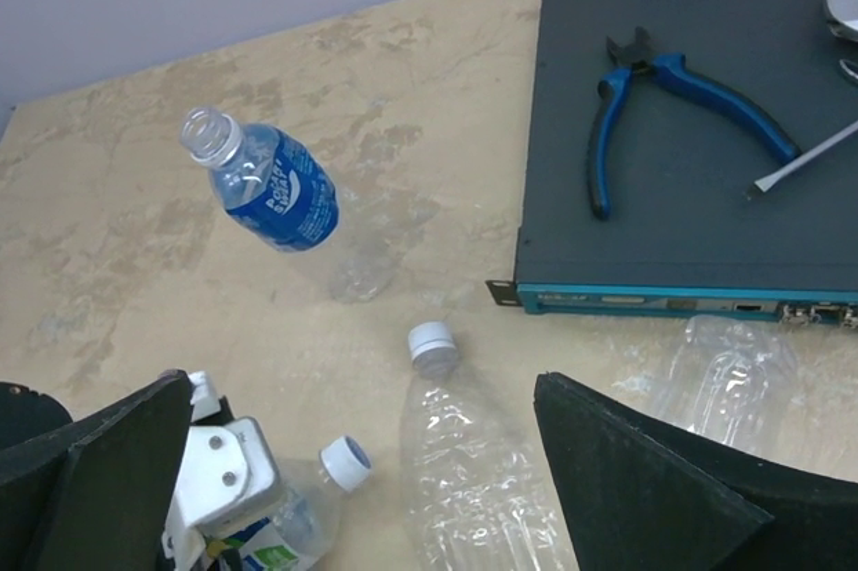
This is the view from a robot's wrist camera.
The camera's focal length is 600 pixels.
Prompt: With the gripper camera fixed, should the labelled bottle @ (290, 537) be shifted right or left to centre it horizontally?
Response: Right

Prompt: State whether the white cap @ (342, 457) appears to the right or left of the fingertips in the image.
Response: Left

